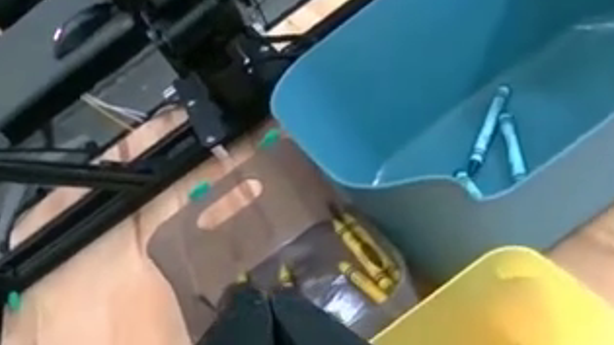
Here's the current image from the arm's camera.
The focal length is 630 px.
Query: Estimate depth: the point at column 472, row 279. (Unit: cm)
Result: 33.0 cm.
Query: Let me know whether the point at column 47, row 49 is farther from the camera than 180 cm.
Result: Nope.
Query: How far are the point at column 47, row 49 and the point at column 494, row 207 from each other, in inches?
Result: 39.6 in.
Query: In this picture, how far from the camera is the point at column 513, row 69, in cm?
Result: 52.2 cm.
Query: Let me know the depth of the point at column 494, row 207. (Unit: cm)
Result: 33.6 cm.
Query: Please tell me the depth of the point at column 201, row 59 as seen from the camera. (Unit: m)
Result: 0.646 m.
